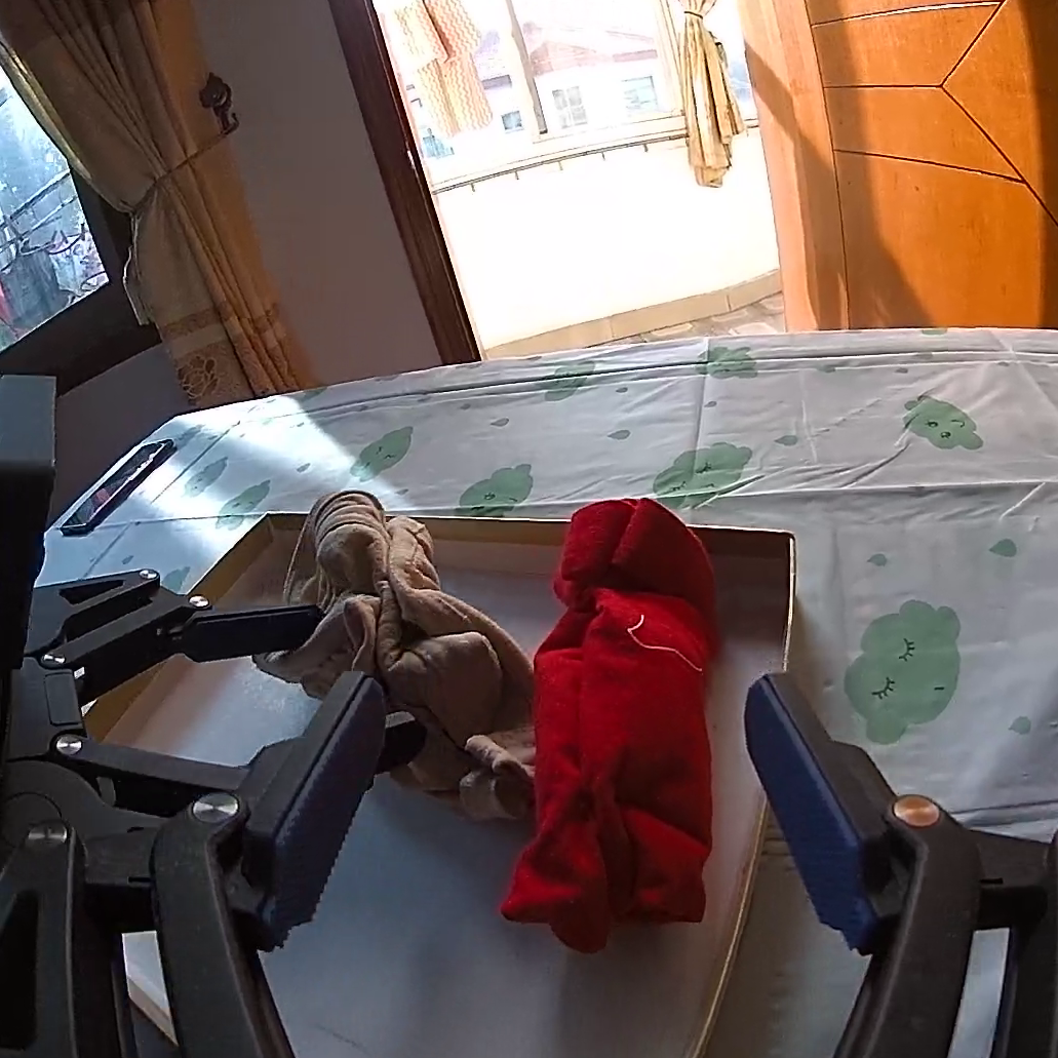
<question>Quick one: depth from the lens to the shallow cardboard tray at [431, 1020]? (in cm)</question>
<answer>14.2 cm</answer>
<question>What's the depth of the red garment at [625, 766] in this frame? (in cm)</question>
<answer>15.6 cm</answer>
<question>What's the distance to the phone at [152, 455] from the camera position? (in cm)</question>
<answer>60.0 cm</answer>
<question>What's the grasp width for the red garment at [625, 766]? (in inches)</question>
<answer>2.0 in</answer>
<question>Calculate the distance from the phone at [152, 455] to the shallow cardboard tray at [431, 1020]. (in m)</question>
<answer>0.661 m</answer>
